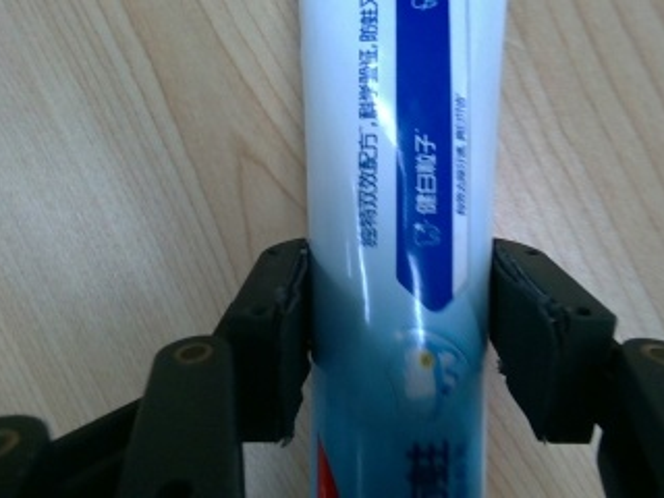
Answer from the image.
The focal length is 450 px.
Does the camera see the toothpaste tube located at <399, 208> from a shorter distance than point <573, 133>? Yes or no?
yes

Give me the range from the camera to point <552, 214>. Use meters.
Approximately 0.113 m.

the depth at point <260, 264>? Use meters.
The camera is 0.084 m from point <260, 264>.

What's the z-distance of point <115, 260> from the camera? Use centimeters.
The camera is 12.1 cm from point <115, 260>.

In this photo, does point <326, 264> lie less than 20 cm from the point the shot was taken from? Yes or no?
yes

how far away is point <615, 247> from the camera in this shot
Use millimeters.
About 112 mm from the camera.

